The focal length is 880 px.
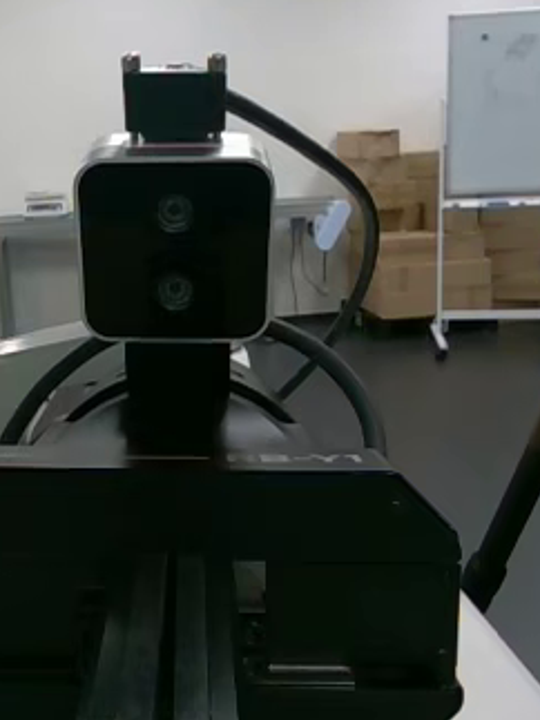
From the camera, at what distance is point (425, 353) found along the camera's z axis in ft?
15.68

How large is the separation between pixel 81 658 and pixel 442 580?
7.2 cm

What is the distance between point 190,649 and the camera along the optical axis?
132 mm

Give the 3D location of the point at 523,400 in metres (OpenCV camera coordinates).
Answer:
(1.091, 0.175, 3.973)

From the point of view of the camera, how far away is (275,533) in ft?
0.57

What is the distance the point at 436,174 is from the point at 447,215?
239 millimetres

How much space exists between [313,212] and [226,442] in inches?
195.11

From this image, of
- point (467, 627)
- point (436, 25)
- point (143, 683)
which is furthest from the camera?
point (436, 25)

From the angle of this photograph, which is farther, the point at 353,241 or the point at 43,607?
the point at 353,241

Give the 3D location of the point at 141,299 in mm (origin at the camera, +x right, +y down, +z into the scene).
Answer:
(-28, -13, 192)

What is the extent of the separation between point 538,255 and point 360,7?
168.8cm

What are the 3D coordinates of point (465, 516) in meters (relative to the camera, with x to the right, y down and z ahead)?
(0.608, 0.493, 2.856)

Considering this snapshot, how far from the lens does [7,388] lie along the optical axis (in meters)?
0.29

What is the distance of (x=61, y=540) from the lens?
0.555 ft

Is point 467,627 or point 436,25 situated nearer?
point 467,627

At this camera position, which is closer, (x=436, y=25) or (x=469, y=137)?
(x=469, y=137)

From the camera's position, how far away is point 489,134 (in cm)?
460.5

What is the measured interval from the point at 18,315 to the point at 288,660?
4821 millimetres

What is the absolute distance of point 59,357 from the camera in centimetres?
28.9

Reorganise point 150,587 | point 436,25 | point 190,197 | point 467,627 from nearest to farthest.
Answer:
1. point 150,587
2. point 190,197
3. point 467,627
4. point 436,25

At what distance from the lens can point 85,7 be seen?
461.8 centimetres

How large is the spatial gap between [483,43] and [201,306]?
185.53 inches

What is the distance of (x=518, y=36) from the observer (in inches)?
177.61
